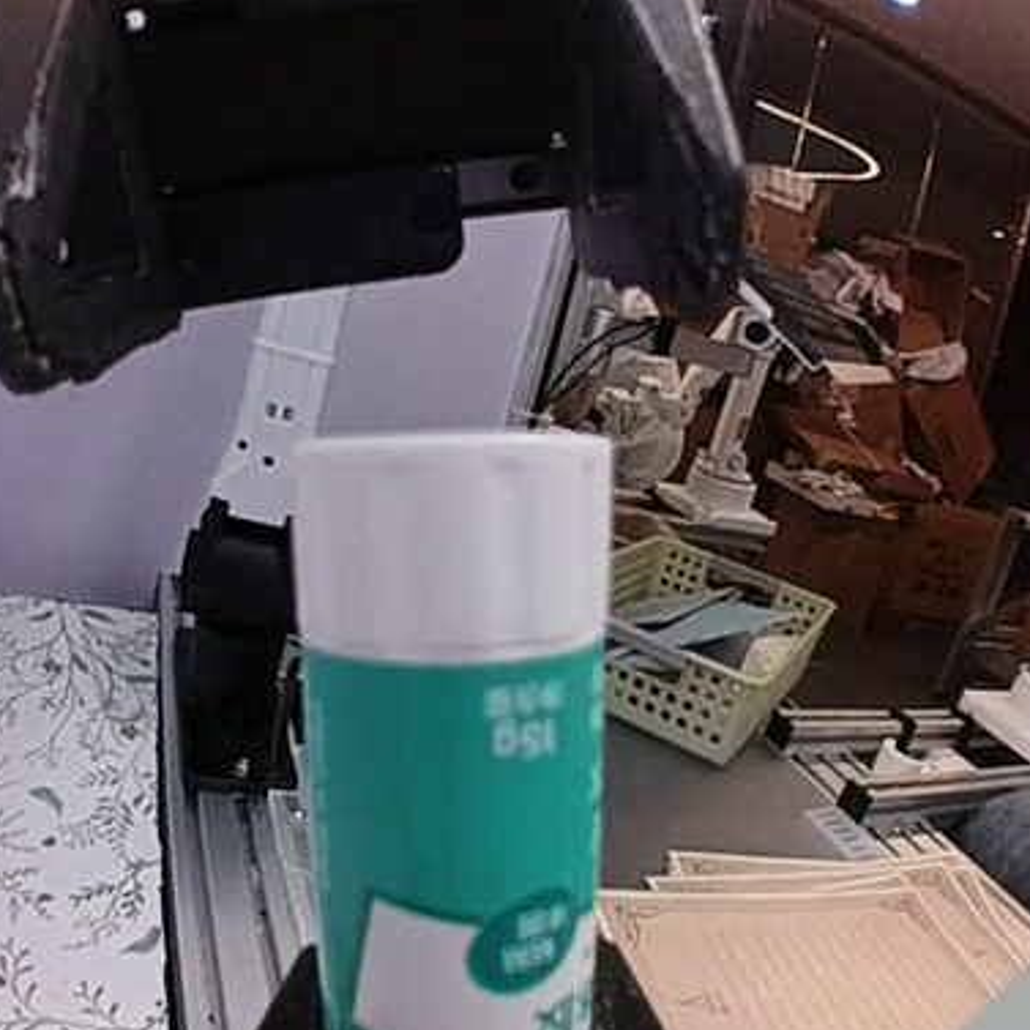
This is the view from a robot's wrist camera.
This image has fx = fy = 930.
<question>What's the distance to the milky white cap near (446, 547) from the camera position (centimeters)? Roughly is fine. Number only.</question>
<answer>6</answer>
